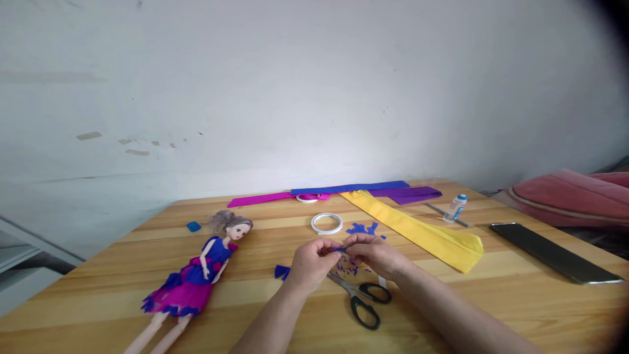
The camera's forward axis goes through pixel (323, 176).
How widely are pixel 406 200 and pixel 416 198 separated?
1.61 inches

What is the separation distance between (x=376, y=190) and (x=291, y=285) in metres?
0.510

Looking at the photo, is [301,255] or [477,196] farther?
[477,196]

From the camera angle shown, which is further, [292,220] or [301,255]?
[292,220]

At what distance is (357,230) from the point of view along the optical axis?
0.437 metres

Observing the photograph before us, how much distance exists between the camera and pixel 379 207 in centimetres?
52.1

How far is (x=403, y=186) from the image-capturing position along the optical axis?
654 millimetres

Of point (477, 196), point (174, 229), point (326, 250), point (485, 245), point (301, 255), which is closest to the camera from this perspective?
point (301, 255)

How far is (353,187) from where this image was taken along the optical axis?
0.660 meters

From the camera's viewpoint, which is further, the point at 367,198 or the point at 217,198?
the point at 217,198

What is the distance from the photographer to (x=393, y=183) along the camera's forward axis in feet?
2.230

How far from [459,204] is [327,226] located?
14.25 inches

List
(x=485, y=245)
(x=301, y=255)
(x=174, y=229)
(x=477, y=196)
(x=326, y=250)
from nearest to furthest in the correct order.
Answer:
(x=301, y=255)
(x=326, y=250)
(x=485, y=245)
(x=174, y=229)
(x=477, y=196)

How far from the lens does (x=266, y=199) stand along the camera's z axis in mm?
609

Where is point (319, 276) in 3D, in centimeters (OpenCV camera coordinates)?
(-0.6, 20.7, 24.0)

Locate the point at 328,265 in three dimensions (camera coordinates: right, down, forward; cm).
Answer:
(0.9, 19.6, 25.6)

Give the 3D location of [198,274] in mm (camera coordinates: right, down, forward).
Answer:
(-239, 251, 295)

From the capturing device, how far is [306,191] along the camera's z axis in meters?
0.632

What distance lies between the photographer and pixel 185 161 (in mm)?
570

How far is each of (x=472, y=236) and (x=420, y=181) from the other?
340 millimetres

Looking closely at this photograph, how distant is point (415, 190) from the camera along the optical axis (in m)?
0.615

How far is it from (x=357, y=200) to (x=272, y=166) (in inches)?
14.79

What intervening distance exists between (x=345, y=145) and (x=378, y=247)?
47.6 centimetres
